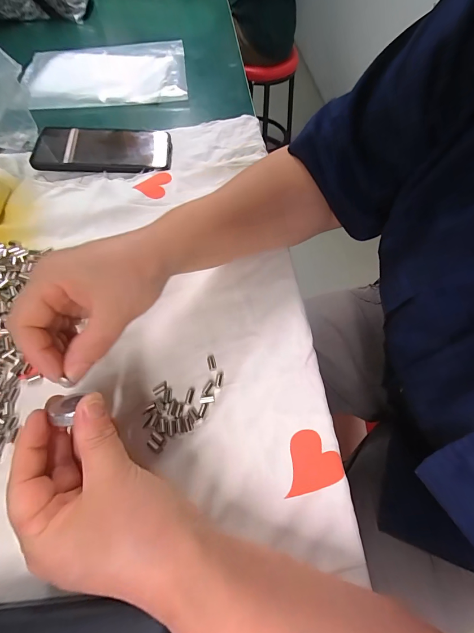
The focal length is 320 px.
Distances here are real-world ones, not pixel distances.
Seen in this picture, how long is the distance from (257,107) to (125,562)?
1589 mm

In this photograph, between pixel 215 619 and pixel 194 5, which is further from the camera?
pixel 194 5

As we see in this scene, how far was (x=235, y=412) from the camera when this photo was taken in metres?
0.250

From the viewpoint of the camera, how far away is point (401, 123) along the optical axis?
20.8cm

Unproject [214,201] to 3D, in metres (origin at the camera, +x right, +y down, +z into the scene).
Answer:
(-0.018, -0.096, 0.261)

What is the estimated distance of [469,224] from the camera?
17.6 centimetres

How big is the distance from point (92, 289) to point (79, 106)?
1.465 ft

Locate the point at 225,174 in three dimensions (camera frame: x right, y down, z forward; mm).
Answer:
(-13, -181, 398)

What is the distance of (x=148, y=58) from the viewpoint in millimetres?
544

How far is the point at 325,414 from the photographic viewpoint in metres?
0.252

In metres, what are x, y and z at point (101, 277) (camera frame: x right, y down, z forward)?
(-0.083, -0.025, 0.202)

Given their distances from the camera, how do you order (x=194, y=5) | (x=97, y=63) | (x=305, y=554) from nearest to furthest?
1. (x=305, y=554)
2. (x=97, y=63)
3. (x=194, y=5)

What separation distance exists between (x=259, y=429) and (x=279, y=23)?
1.371 meters

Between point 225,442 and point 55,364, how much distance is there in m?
0.128

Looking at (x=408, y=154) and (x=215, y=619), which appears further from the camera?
(x=408, y=154)

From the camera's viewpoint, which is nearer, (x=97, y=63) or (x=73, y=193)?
(x=73, y=193)

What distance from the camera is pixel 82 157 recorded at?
0.408 metres

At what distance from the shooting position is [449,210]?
18.6 centimetres

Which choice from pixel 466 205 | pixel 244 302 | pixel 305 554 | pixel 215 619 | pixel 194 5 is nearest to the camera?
pixel 215 619

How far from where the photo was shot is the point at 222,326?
29.5cm

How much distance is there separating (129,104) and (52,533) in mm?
547

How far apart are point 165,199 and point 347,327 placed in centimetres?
30.1

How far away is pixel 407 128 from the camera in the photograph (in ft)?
0.667
